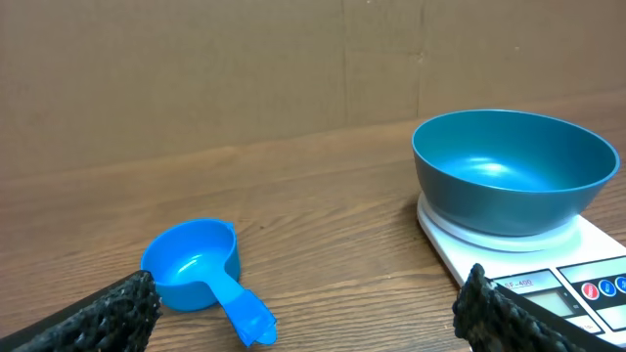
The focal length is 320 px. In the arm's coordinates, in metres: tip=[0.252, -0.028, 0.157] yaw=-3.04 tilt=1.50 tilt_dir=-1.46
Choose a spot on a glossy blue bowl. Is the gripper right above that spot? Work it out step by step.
Glossy blue bowl: pixel (514, 169)
Where the gripper would land: below the image
Gap right in the image ≈ 0.218 m
Gap up in the image ≈ 0.246 m
Image right, in the arm's axes = (cos(yaw), sin(yaw)) = (cos(-3.04), sin(-3.04)) = (-0.995, -0.101)
Image up, in the arm's axes = (-sin(yaw), cos(yaw)) = (0.101, -0.995)
Move = gap right * image right + gap up * image up = 0.218 * (-0.995, -0.101) + 0.246 * (0.101, -0.995) = (-0.192, -0.267) m
Target = tip + move = (0.252, -0.028) + (-0.192, -0.267) = (0.060, -0.295) m
Length of the move = sqrt((-0.192)^2 + (-0.267)^2) = 0.329 m
Lined up (within 0.02 m)? 0.329 >= 0.02, so no
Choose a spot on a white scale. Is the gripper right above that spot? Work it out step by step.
White scale: pixel (552, 264)
Where the gripper would land: below the image
Gap right in the image ≈ 0.194 m
Gap up in the image ≈ 0.131 m
Image right, in the arm's axes = (cos(yaw), sin(yaw)) = (cos(-3.04), sin(-3.04)) = (-0.995, -0.101)
Image up, in the arm's axes = (-sin(yaw), cos(yaw)) = (0.101, -0.995)
Move = gap right * image right + gap up * image up = 0.194 * (-0.995, -0.101) + 0.131 * (0.101, -0.995) = (-0.180, -0.150) m
Target = tip + move = (0.252, -0.028) + (-0.180, -0.150) = (0.072, -0.178) m
Length of the move = sqrt((-0.180)^2 + (-0.150)^2) = 0.234 m
Lined up (within 0.02 m)? 0.234 >= 0.02, so no
